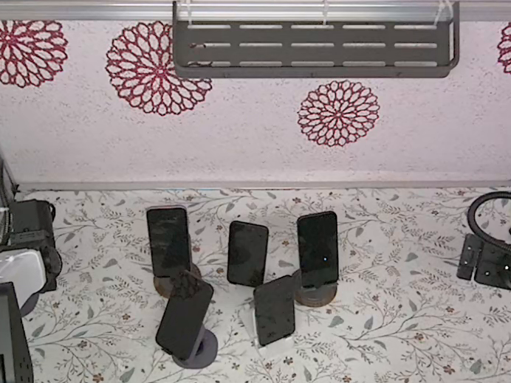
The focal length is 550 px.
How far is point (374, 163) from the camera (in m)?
1.256
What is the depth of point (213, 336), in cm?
99.7
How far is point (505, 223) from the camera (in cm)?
118.3
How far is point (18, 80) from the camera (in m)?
1.074
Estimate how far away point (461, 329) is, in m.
1.009
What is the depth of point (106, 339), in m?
0.993
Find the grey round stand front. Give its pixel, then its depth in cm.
(205, 348), 98.4 cm
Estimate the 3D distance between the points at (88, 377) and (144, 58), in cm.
59.4
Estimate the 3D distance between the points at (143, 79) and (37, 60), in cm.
19.9
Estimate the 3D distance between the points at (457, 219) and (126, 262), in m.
0.707
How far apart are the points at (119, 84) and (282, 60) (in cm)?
33.8
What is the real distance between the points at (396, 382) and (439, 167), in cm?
55.4
